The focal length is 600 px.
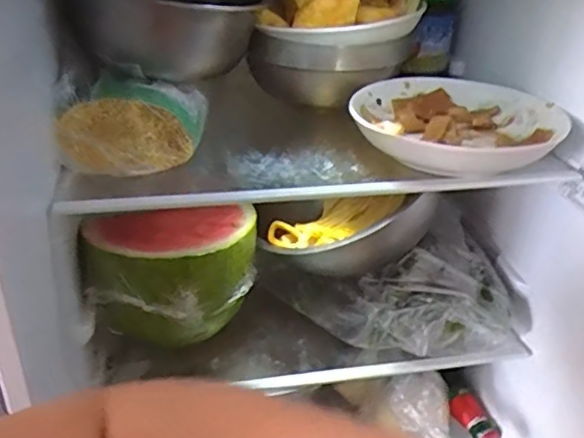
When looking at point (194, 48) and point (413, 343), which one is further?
point (413, 343)

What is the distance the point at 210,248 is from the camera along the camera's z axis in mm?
529

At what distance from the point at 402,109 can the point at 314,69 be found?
95 mm

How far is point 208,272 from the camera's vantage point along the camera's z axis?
52.5cm

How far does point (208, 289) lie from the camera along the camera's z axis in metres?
0.530

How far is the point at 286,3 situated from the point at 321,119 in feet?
0.395

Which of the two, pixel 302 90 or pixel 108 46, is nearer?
pixel 108 46

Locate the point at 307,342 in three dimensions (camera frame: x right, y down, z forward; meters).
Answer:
(0.016, 0.126, 0.614)

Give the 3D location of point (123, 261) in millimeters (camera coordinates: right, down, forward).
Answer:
(-143, 36, 509)

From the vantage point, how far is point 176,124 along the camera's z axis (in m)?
0.483

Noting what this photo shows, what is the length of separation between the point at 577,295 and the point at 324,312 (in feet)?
0.780

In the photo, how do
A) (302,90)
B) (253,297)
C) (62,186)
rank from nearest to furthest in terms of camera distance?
(62,186)
(302,90)
(253,297)

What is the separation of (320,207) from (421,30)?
0.224m

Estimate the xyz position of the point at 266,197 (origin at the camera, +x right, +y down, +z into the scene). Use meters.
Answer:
(-0.020, -0.016, 0.462)

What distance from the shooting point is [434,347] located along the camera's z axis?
0.600 m

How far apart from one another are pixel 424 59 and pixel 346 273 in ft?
0.832

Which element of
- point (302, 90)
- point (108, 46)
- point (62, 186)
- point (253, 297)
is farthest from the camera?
point (253, 297)

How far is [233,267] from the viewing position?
1.777 ft

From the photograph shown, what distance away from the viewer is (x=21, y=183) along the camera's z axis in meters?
0.481

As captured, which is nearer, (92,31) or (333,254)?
(92,31)

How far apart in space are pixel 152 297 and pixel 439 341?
0.287m

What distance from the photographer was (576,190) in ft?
1.687

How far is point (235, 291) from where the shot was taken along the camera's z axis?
553mm
